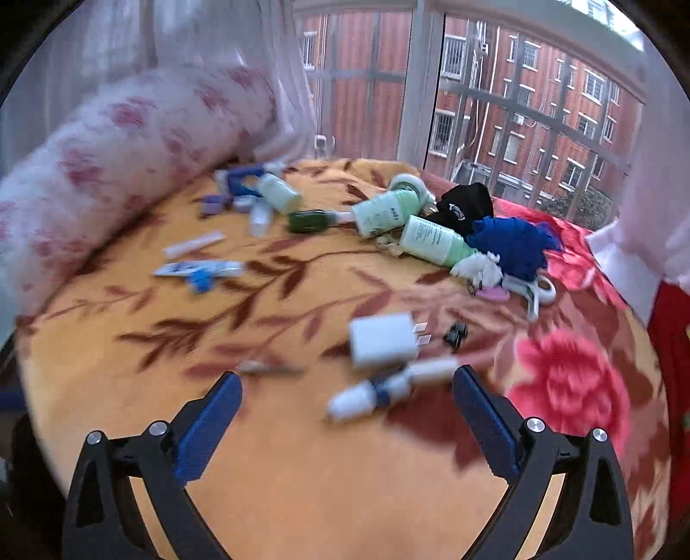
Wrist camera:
The 3D distance between point (515, 402) and point (143, 412) comes to 30.9 cm.
Point (406, 508) appears at a camera distance of 13.0 cm.
Comparing point (249, 80) and point (515, 402), the more distant object is point (249, 80).
